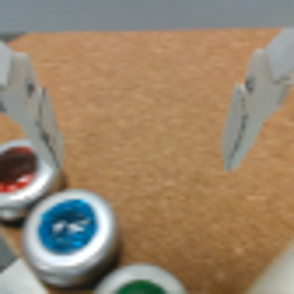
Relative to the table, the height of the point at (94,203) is 4.1cm.
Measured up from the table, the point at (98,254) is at 3.6cm.
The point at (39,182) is 3.8cm above the table.
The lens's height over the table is 28.2cm.
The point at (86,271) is 3.2cm above the table.
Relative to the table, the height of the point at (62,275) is 3.5cm.
